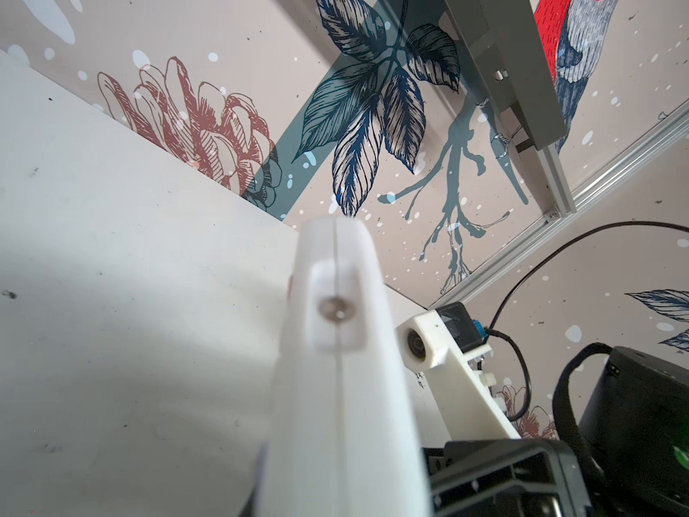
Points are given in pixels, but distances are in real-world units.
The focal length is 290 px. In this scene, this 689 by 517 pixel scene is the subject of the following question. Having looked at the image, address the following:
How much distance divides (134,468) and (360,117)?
48.0 centimetres

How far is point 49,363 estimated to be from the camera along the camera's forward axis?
153 millimetres

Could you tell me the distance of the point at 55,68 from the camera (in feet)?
1.024

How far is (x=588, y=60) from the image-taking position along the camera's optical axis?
54.5 cm

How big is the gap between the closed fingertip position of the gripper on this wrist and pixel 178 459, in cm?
13.7

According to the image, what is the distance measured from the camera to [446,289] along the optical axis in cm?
85.8

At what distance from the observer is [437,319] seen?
197 millimetres

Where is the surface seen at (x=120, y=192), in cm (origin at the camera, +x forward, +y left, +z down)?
(26.5, 21.5, -5.9)

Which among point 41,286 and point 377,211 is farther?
point 377,211

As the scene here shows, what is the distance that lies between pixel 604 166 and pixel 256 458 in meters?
0.911

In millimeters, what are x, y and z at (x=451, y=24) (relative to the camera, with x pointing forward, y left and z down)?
(434, -157, -325)

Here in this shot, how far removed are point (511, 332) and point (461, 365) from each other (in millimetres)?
672

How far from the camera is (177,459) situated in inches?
6.75

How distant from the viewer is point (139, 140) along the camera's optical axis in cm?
33.8

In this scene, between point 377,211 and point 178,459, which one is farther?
point 377,211

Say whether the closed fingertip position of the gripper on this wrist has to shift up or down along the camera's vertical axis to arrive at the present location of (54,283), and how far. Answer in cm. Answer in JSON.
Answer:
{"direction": "up", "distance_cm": 3.4}

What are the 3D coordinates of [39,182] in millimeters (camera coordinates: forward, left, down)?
(212, 237, -56)

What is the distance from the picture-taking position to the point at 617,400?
0.170 m

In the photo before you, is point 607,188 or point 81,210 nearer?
point 81,210

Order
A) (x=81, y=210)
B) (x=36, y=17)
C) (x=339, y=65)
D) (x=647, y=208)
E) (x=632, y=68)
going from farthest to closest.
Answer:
(x=647, y=208) → (x=632, y=68) → (x=339, y=65) → (x=36, y=17) → (x=81, y=210)

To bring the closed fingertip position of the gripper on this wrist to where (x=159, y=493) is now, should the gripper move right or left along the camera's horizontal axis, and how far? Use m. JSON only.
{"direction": "left", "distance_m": 0.095}

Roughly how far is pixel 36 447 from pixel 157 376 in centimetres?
6.4

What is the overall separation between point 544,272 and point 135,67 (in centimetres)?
89.2

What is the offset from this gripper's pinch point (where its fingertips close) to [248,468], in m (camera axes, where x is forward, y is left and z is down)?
(0.104, 0.061, 0.086)

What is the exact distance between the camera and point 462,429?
19.1cm

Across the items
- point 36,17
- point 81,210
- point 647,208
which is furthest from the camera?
point 647,208

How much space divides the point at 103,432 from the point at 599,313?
0.834 metres
